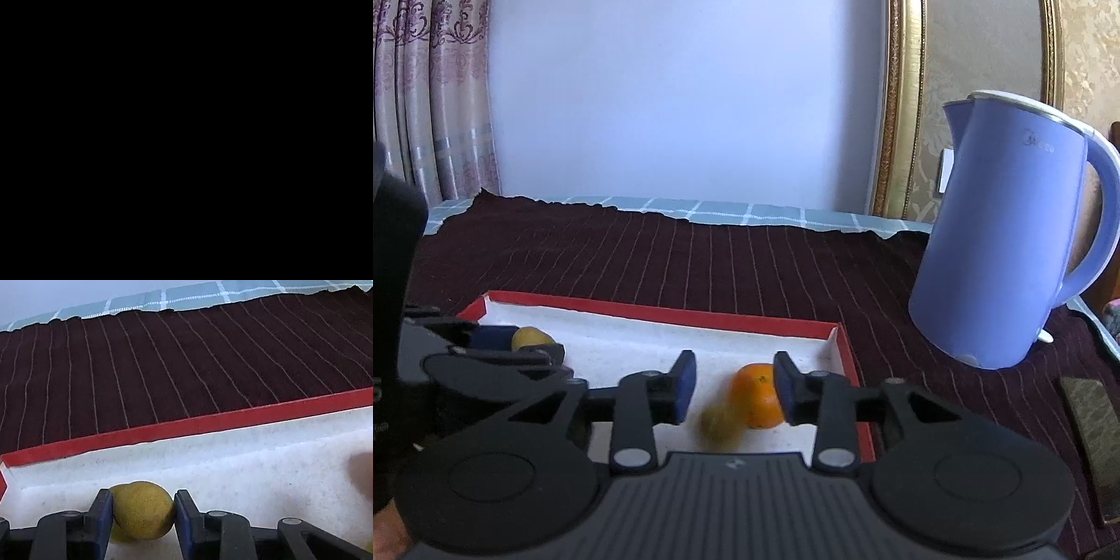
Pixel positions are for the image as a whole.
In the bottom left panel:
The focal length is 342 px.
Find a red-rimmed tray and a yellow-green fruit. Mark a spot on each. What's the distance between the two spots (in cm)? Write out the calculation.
Red-rimmed tray: at (191, 426), depth ≈ 21.1 cm
Yellow-green fruit: at (142, 510), depth ≈ 13.5 cm
Offset in the image plane ≈ 4.4 cm
Depth offset = 21.1 − 13.5 = 7.6 cm
Distance = √(offset in the image plane² + depth offset²) = √(4.4² + 7.6²) = 8.8 cm
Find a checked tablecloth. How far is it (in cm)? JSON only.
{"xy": [191, 296], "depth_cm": 48.4}
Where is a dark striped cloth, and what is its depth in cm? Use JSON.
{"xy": [55, 385], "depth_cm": 34.7}
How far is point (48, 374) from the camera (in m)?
0.37
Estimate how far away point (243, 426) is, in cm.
21.0
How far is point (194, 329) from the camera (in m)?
0.38
